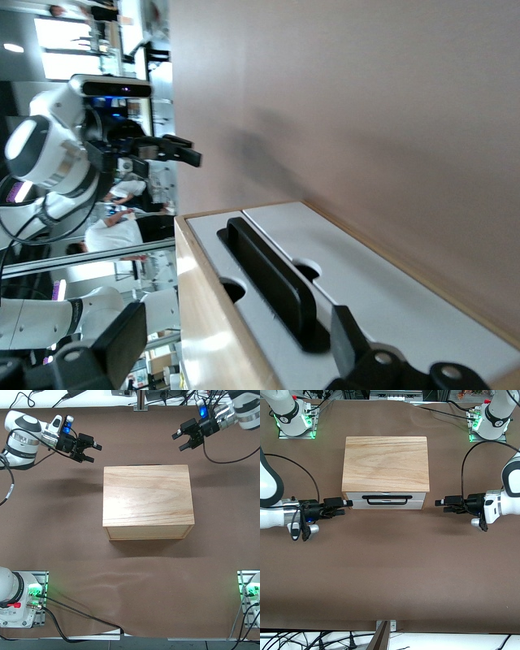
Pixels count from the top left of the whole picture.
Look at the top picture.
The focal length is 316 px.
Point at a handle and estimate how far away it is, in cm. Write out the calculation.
Position in the image: (267, 272)
Opposite edges: (262, 297), (295, 272)
Size in pixels = √((295 − 262)² + (297 − 272)²) = 41 px
Physical size ≈ 3.7 cm
Distance from the camera = focal length × physical size ÷ size in pixels = 316 × 3.7 ÷ 41 = 28.5 cm
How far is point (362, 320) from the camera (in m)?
0.251
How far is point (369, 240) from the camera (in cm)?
38.0
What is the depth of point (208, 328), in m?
0.307
